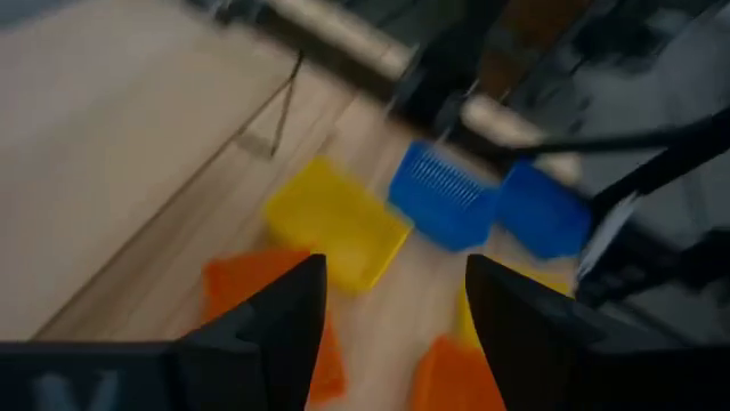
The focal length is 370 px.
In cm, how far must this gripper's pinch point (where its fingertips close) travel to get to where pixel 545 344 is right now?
4.8

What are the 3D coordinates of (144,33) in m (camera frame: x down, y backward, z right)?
(-0.171, -0.356, -0.217)

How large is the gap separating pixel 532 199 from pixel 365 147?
301 millimetres

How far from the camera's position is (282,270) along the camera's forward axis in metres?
0.40

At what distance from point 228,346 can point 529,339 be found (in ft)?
0.19

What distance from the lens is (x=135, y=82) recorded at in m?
0.33

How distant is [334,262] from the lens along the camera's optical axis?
470mm

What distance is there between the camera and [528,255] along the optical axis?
2.000 ft

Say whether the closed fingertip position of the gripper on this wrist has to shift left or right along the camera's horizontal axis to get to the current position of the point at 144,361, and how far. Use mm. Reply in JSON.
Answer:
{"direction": "left", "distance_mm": 31}

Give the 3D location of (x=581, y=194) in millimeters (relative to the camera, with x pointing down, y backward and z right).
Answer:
(-26, -672, 391)

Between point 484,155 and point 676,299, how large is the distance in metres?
1.83

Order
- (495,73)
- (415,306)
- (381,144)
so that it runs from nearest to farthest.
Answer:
(415,306) < (381,144) < (495,73)

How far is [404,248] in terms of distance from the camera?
0.53m

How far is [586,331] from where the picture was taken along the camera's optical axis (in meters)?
0.06

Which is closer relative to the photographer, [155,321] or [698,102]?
[155,321]

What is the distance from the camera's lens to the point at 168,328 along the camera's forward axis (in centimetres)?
37.0

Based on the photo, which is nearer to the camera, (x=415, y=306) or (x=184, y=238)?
(x=184, y=238)

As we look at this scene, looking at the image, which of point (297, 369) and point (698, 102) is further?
point (698, 102)

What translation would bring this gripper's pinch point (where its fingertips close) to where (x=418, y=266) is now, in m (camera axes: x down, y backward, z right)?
(0.061, -0.408, 0.061)

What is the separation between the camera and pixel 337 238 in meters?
0.49

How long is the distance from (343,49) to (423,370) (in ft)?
1.85

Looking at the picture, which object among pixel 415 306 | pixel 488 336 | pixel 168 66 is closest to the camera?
pixel 488 336

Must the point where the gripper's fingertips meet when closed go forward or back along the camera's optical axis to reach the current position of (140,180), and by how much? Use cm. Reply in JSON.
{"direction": "forward", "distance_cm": 17.3}

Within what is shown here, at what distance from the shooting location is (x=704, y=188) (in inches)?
121.50

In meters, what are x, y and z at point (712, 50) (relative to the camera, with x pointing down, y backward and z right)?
(-2.117, -4.907, 4.616)

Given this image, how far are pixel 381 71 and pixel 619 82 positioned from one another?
359.5 centimetres
